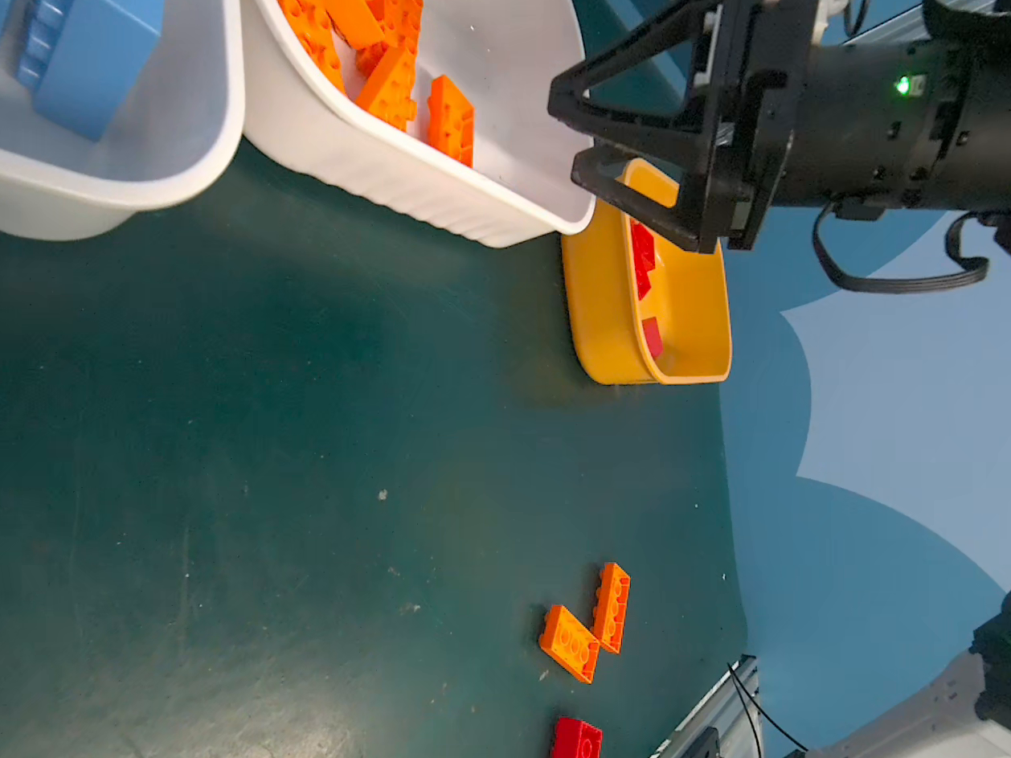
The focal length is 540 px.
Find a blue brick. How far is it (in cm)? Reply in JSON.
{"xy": [96, 13], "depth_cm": 14.6}
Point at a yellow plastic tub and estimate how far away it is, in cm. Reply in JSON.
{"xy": [685, 297], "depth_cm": 58.3}
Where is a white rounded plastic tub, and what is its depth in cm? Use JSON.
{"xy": [497, 26], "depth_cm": 35.9}
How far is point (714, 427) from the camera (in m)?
0.710
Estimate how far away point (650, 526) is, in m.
0.534
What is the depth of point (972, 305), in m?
0.618
